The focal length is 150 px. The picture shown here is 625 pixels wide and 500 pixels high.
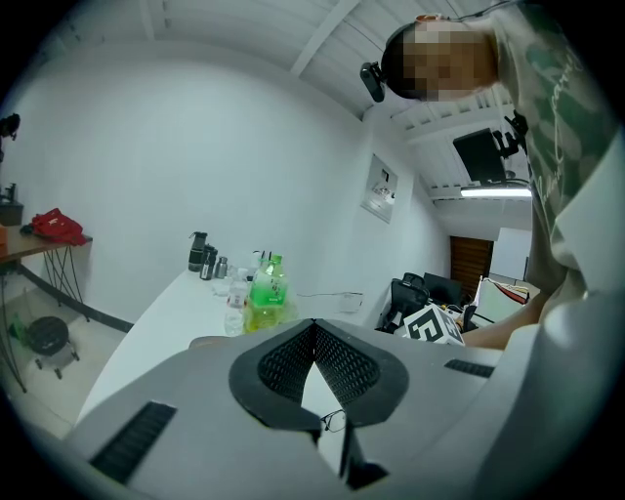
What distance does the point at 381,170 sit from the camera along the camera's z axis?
1.346 m

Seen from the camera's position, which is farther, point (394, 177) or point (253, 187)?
point (394, 177)

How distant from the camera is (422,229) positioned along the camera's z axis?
2.439 m

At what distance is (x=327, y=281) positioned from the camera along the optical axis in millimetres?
1289

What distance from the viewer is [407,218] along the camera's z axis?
1668 millimetres

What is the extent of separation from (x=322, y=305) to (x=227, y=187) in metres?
1.196

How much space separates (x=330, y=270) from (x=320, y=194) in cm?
69.4

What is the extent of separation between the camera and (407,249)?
221.4 cm

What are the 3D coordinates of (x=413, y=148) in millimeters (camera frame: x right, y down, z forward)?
(1469, -1455, 1665)

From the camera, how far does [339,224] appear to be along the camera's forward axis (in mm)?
1332

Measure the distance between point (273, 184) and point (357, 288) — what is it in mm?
1202

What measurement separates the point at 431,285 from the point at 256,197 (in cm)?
271.9

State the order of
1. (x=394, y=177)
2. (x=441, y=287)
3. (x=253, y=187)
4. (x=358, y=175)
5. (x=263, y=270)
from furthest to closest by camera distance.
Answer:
(x=441, y=287)
(x=394, y=177)
(x=358, y=175)
(x=253, y=187)
(x=263, y=270)

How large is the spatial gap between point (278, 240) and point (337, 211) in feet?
2.056

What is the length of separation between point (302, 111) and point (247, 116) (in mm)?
520

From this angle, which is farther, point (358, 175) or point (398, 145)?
point (398, 145)

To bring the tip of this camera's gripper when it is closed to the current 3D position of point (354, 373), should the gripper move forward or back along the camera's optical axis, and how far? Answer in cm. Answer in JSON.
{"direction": "back", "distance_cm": 4.6}

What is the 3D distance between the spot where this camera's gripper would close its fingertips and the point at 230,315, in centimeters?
43.7

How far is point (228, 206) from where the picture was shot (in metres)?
0.962

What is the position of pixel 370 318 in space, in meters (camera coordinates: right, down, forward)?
(0.668, 0.821, 1.553)

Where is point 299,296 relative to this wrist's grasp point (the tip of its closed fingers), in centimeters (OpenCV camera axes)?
(-11.2, 31.3, 97.5)

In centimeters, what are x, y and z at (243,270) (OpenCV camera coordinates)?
(-21.6, 7.1, 43.1)

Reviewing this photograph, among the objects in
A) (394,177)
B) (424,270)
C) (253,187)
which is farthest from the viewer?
(424,270)

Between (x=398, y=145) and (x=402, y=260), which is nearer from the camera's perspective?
(x=398, y=145)

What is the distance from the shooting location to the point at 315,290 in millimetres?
1362

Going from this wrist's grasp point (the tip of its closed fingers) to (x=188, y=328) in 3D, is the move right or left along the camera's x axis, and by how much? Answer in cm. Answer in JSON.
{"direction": "left", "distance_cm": 40.4}

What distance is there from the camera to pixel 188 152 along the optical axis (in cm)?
75.8
